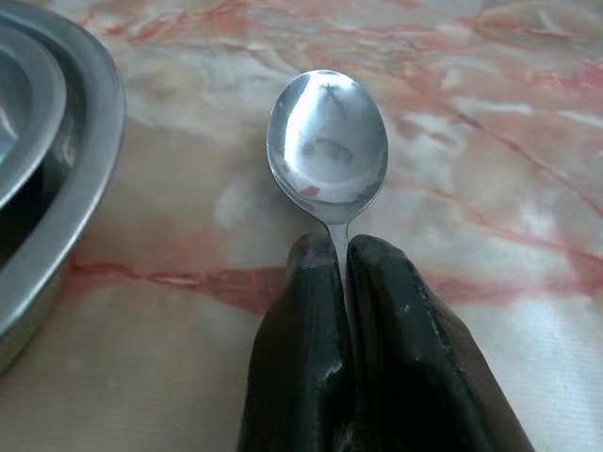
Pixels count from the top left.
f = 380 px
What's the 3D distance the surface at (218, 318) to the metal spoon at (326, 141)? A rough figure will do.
7 centimeters
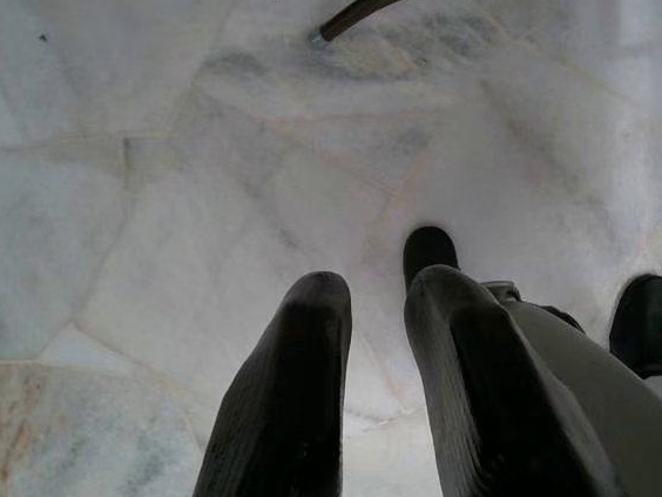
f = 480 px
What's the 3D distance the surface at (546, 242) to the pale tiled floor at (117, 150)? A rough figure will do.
62 centimeters
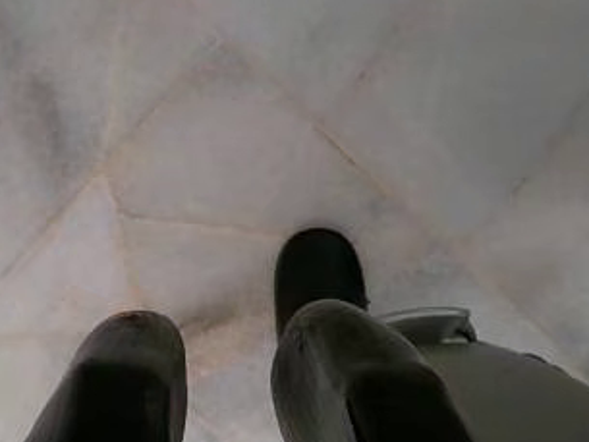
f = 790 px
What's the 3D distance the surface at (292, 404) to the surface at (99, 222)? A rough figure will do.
58 centimeters
